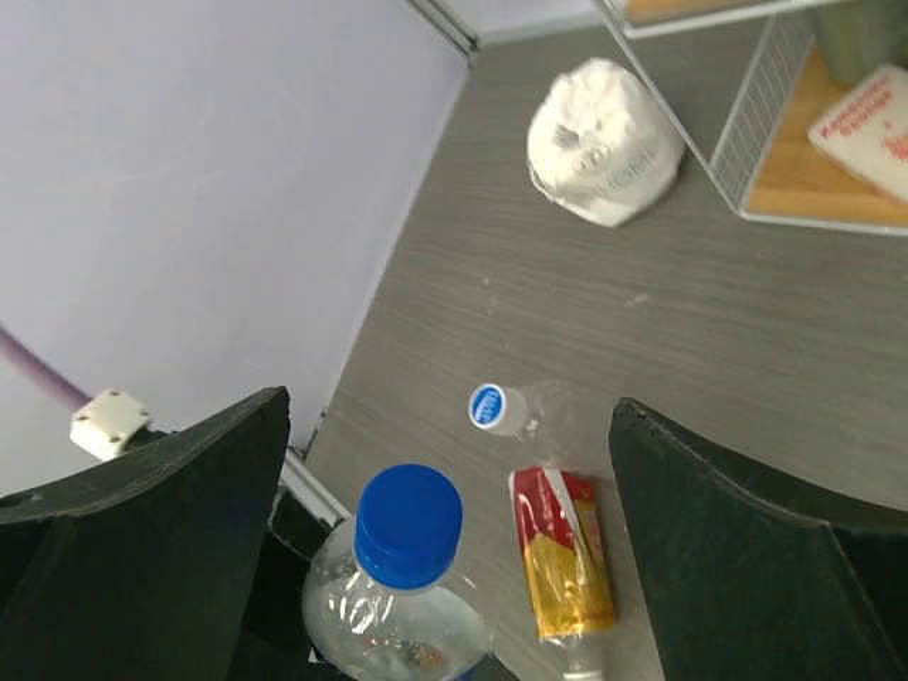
**Tell me how wide the blue cap located at (407, 522) is. Use centimeters.**
2.9

**Who's closer to the camera, the amber bottle located at (568, 558) or the white cap located at (488, 406)?**
white cap

**From the blue cap located at (407, 522), how far is the white cap located at (488, 406) (centimeters)?**
20.2

